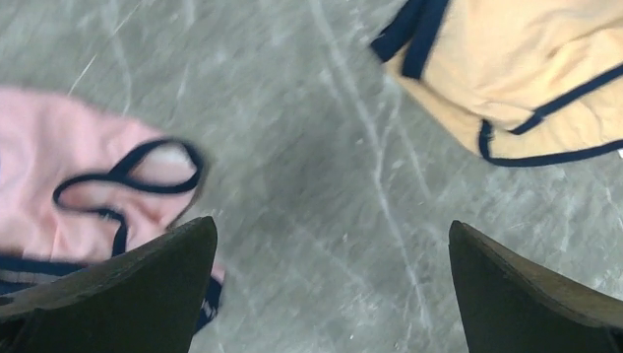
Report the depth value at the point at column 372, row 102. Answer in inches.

Approx. 10.9 inches

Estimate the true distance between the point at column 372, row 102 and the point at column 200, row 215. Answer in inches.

Approx. 5.1 inches

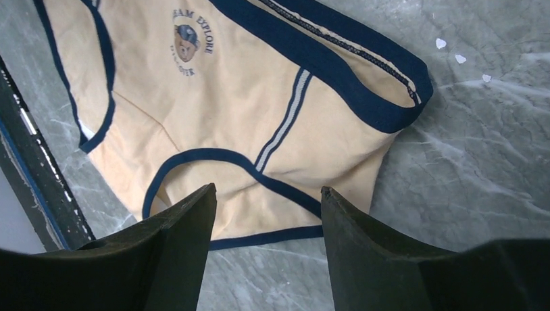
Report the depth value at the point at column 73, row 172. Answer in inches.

Approx. 12.0 inches

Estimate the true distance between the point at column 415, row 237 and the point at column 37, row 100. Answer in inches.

Approx. 14.4 inches

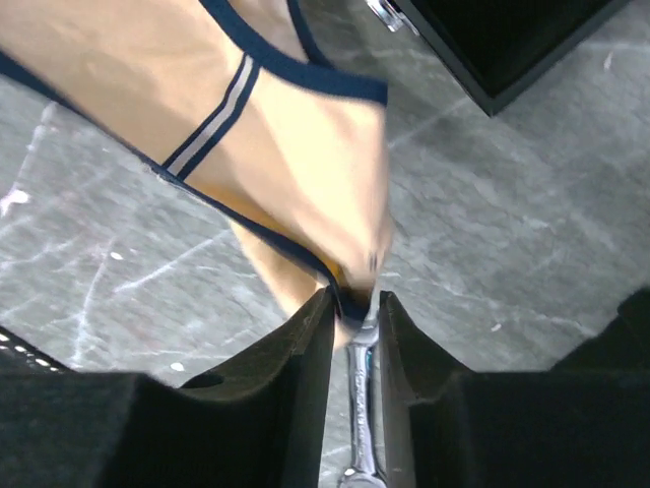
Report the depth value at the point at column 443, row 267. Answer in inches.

Approx. 11.9 inches

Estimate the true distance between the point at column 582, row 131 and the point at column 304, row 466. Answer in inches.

Approx. 10.0 inches

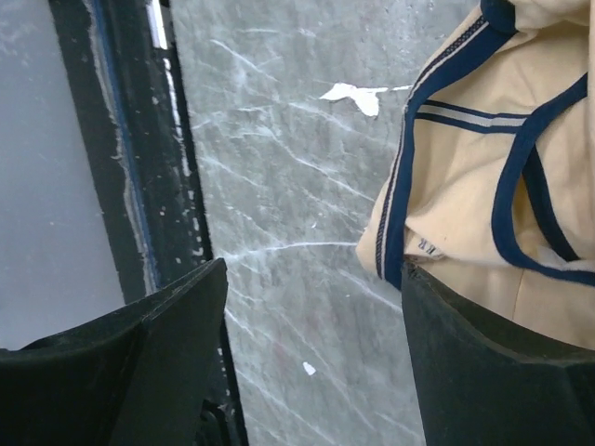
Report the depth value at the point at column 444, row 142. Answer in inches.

Approx. 6.7 inches

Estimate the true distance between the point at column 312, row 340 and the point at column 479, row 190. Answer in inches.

Approx. 6.2 inches

